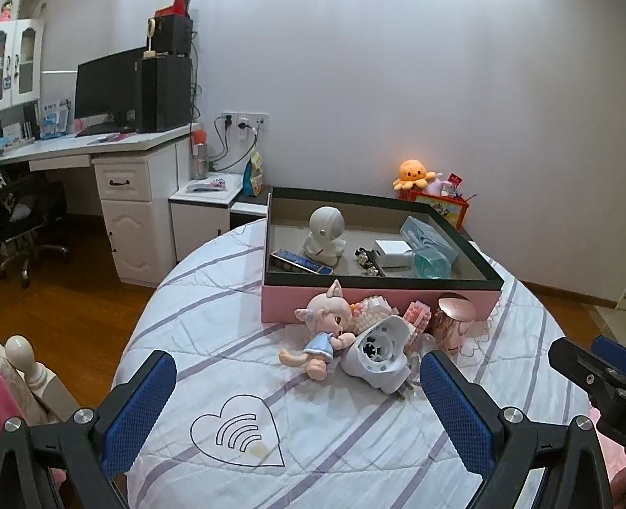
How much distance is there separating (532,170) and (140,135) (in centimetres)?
209.6

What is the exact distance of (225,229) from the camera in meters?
1.297

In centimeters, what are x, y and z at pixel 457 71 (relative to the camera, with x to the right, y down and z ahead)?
(75.5, -94.0, 117.1)

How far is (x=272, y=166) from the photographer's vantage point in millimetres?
1516

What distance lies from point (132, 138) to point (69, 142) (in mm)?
532

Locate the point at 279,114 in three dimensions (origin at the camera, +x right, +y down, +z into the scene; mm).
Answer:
(-160, -711, 1375)

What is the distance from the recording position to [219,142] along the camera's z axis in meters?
1.443

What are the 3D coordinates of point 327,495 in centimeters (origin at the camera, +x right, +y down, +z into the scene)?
(1.2, 15.6, 14.5)

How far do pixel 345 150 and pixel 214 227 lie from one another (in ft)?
2.490

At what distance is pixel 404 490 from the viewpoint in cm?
14.9

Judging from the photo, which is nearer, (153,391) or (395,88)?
(153,391)

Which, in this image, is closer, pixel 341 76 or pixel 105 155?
pixel 105 155

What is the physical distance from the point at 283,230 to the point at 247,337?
0.220 m

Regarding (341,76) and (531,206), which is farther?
(531,206)

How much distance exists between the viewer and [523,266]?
1.683 m

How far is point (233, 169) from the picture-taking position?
1.512m

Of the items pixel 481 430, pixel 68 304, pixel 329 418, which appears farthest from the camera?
pixel 68 304

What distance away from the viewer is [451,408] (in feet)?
0.256

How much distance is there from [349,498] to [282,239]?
341 mm

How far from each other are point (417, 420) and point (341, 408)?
0.214 feet

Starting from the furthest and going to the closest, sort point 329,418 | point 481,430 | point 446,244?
point 446,244 → point 329,418 → point 481,430

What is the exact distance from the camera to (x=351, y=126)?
1.387 metres

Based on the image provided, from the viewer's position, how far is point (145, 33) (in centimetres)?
111.2
